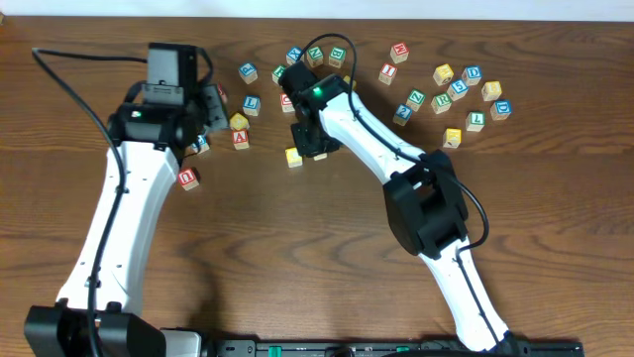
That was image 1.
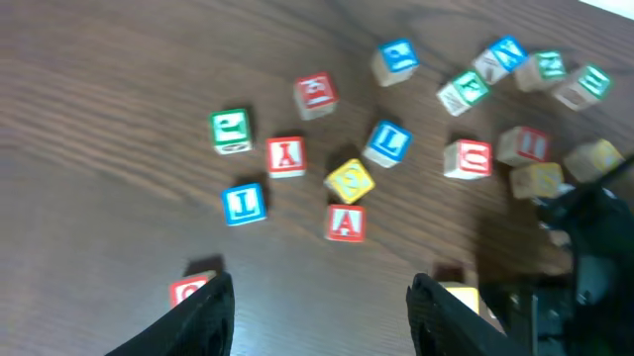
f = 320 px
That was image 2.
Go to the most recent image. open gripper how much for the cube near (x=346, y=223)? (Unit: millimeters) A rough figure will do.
30
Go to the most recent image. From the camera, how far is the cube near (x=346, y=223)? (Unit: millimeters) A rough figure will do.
273
